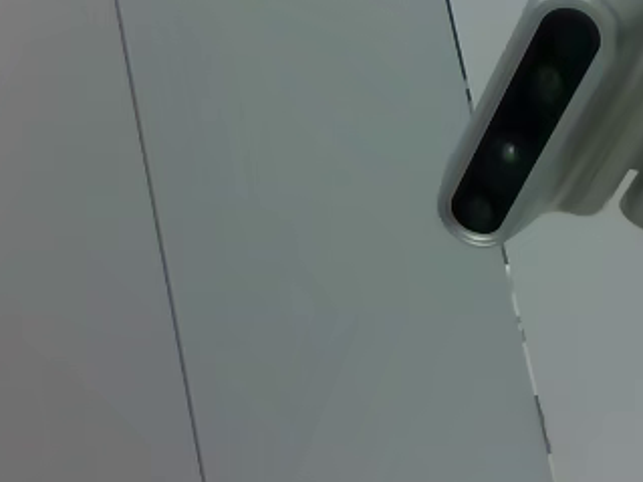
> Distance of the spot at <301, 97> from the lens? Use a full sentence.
The spot at <301, 97> is at a depth of 0.793 metres.
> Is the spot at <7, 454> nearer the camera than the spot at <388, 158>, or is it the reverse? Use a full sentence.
Between the spot at <7, 454> and the spot at <388, 158>, the one more in the foreground is the spot at <7, 454>.
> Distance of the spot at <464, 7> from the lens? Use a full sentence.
The spot at <464, 7> is at a depth of 0.934 metres.
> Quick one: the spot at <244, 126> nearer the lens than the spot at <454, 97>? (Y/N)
Y
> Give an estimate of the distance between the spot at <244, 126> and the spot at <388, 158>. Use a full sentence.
The actual distance between the spot at <244, 126> and the spot at <388, 158> is close to 0.151 metres.
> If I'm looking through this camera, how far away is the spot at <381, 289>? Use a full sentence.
The distance from the camera to the spot at <381, 289> is 0.829 metres.
